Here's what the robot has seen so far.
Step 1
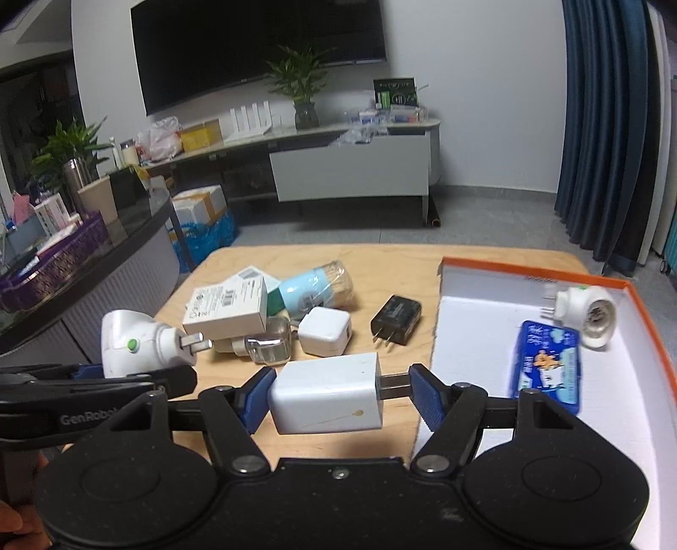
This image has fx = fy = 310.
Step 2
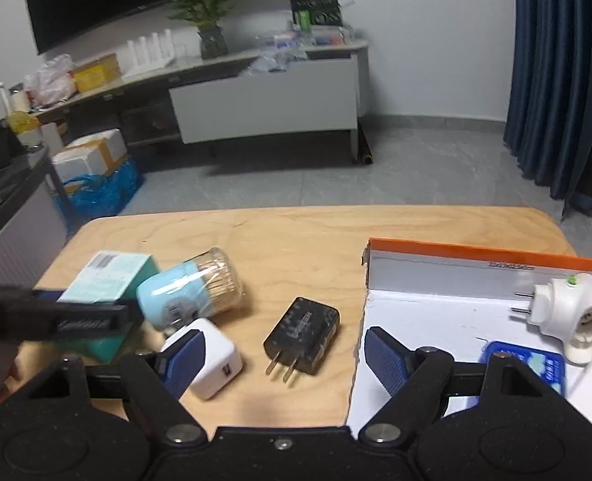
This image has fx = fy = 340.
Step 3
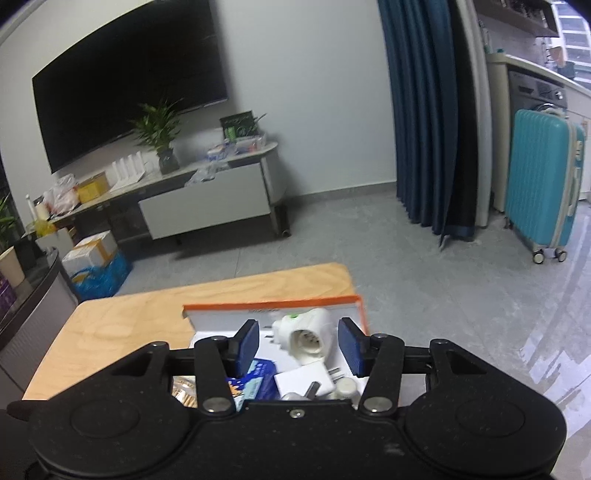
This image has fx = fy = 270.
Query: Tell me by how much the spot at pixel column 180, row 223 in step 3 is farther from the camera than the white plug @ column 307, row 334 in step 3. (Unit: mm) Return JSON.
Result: {"estimate_mm": 924}
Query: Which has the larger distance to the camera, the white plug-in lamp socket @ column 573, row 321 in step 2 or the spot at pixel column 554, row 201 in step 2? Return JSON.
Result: {"estimate": "spot at pixel column 554, row 201 in step 2"}
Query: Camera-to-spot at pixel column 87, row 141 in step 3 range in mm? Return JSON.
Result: {"estimate_mm": 1245}
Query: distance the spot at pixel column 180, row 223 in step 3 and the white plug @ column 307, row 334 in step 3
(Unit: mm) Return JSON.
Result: {"estimate_mm": 1110}
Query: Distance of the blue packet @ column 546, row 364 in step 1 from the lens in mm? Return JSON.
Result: {"estimate_mm": 206}
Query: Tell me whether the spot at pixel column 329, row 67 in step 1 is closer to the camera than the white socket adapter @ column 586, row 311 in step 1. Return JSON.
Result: {"estimate": false}
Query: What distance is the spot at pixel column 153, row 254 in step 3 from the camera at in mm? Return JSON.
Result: {"estimate_mm": 1496}
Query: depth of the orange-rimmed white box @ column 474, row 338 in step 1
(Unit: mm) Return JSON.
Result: {"estimate_mm": 283}
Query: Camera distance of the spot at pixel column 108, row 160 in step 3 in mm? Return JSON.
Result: {"estimate_mm": 1378}
